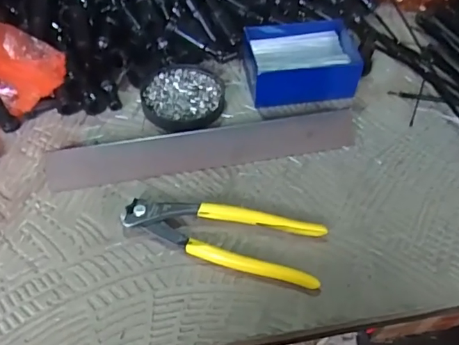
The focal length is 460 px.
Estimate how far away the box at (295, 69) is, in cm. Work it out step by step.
Opposite edges: (244, 65), (363, 65)
True size parallel to the image plane ≈ 12.5 cm
Size in the image = 363 - 244 = 119 px
Distance from the camera = focal length × true size / size in the image = 460 × 12.5 / 119 = 48.3 cm
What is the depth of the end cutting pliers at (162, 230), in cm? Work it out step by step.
Opposite edges: (120, 221), (315, 277)
True size parallel to the image plane ≈ 16.6 cm
Size in the image = √((315 - 120)² + (277 - 221)²) = 203 px
Distance from the camera = focal length × true size / size in the image = 460 × 16.6 / 203 = 37.6 cm
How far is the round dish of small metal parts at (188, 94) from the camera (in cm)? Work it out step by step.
Opposite edges: (140, 97), (225, 97)
True size parallel to the image plane ≈ 8.8 cm
Size in the image = 225 - 140 = 85 px
Distance from the camera = focal length × true size / size in the image = 460 × 8.8 / 85 = 47.6 cm
